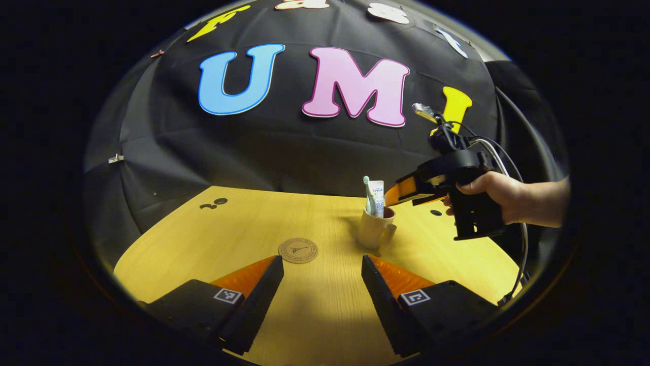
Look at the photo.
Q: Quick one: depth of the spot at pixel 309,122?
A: 489 millimetres
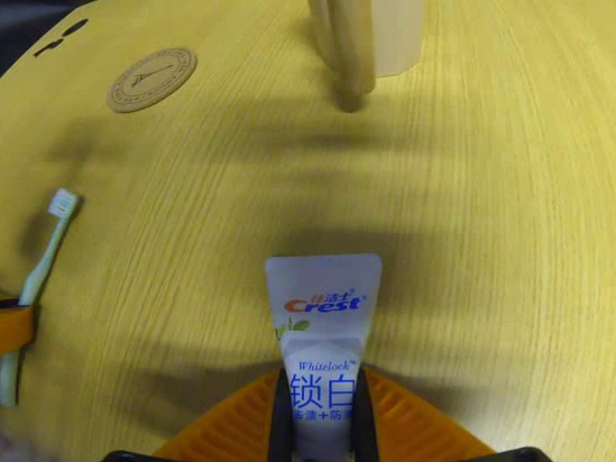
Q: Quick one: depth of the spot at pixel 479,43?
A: 233 millimetres
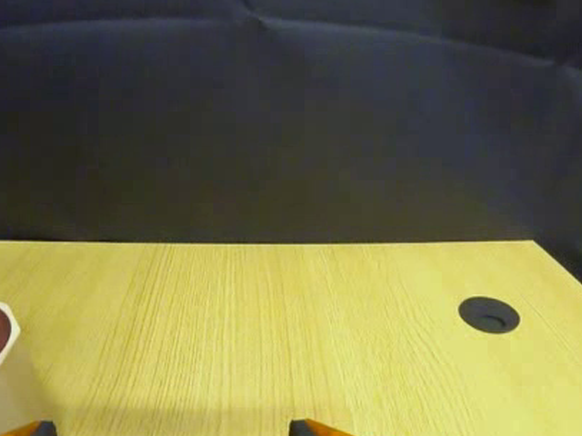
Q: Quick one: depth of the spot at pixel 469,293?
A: 382 millimetres
